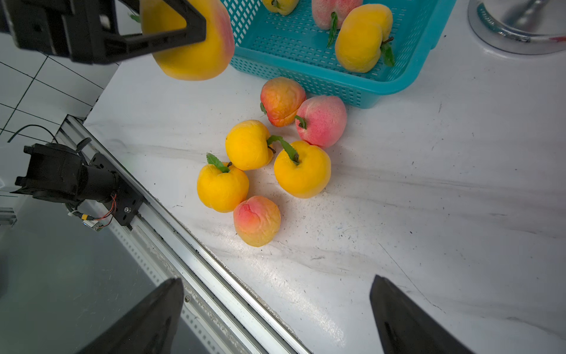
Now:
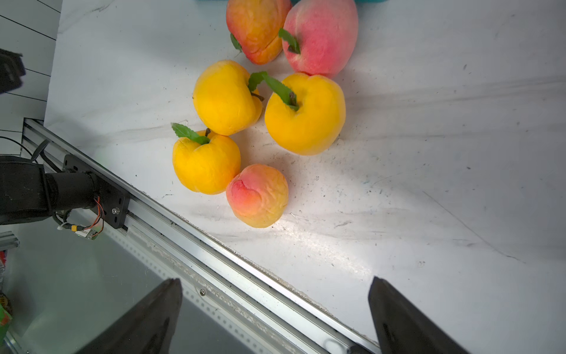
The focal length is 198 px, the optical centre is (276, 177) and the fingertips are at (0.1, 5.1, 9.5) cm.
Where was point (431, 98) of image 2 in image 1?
[390, 178]
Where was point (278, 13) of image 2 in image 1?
[296, 100]
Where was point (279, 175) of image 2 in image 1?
[276, 208]
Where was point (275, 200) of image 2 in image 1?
[269, 225]
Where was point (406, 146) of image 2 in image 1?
[370, 207]
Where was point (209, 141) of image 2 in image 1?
[228, 171]
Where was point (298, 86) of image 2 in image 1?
[301, 150]
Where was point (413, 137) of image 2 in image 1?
[376, 201]
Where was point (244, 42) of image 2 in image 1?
[269, 111]
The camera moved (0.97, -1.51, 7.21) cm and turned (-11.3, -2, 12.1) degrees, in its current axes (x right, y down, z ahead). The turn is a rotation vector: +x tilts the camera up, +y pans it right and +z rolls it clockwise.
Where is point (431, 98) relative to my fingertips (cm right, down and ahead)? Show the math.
Match in image 1: (390, 178)
Lens distortion: small
Corrected for the turn = (390, 178) rotated by (11.3, 2, -12.1) degrees = (396, 112)
Parallax in x = 396 - 431 = -35 px
Pixels from centre = 396 - 276 = 120 px
Depth = (focal length * move right - pixels from centre * move ahead) / parallax = (198 * 0.97 - 120 * 7.21) / (-35) = (192.06 - 865.2) / (-35) = -673.14 / (-35) = 19.2 cm
Right of the camera ≈ 15.1 cm
Down from the camera ≈ -7.1 cm
Offset = (right, down, depth) - fingertips = (15.1, -7.1, 19.2) - (0.1, 5.1, 9.5) = (15.0, -12.2, 9.7) cm
Between the fingers? no
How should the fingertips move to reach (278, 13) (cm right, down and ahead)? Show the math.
Match in image 1: (296, 100)
Lens distortion: small, but non-square pixels can throw off triangulation
Depth by eye ≈ 20.8 cm
Right of the camera ≈ 0.3 cm
Down from the camera ≈ -16.0 cm
Offset = (right, down, depth) - fingertips = (0.3, -16.0, 20.8) - (0.1, 5.1, 9.5) = (0.2, -21.1, 11.3) cm
Between the fingers? no
